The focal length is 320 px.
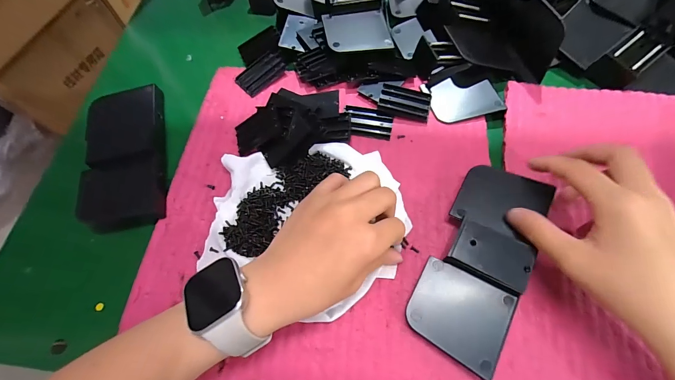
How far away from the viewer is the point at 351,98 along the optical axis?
353 mm

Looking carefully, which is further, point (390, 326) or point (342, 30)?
point (342, 30)

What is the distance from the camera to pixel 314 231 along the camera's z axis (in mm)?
219

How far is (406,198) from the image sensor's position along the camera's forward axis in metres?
0.299

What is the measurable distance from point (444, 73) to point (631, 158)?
0.188m

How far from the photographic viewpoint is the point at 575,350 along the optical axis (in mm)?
241

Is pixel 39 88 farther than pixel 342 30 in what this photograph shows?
Yes

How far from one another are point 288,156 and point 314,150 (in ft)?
0.086

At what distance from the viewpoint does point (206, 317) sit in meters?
0.194

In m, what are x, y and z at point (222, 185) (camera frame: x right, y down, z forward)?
(-0.114, -0.004, 0.314)

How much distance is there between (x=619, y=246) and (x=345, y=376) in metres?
0.206

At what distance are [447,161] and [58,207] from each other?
41.8 centimetres

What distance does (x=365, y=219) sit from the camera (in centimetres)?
21.9

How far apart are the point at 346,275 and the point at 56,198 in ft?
1.095

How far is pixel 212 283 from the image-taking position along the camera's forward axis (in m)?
0.209

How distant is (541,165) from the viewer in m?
0.253

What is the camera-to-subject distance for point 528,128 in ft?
1.070

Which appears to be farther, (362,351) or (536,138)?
(536,138)

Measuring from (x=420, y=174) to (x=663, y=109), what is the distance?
0.255 m

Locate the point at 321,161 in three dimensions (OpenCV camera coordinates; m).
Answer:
(-0.016, -0.028, 0.310)

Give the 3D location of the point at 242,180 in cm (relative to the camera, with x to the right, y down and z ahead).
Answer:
(-9.1, -0.9, 30.1)

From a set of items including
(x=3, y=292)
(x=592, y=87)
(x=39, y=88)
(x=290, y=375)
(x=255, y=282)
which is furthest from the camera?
(x=39, y=88)

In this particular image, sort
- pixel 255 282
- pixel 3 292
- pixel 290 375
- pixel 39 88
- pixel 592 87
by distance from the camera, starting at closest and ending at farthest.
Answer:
pixel 255 282 → pixel 290 375 → pixel 3 292 → pixel 592 87 → pixel 39 88
